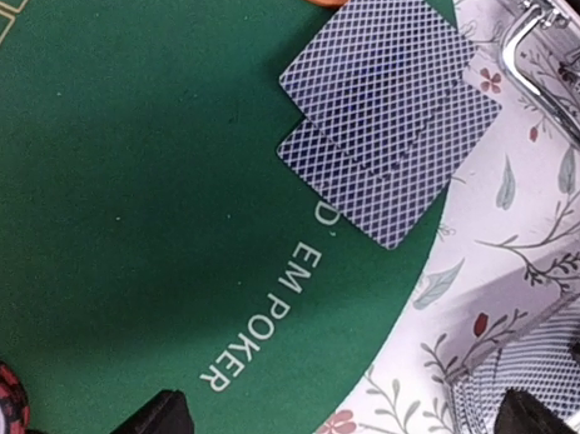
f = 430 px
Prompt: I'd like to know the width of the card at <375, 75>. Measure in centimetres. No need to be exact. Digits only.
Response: 6

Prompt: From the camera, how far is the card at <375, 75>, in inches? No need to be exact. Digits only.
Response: 7

